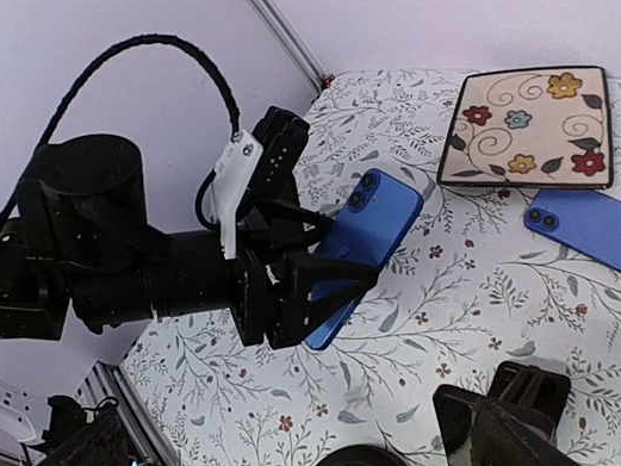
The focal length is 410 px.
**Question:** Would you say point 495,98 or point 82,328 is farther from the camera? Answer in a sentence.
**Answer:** Point 82,328, it's more distant.

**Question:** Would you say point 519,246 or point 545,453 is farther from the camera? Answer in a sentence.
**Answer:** Point 519,246, it's more distant.

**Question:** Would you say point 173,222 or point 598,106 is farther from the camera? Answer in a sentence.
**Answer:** Point 173,222, it's more distant.

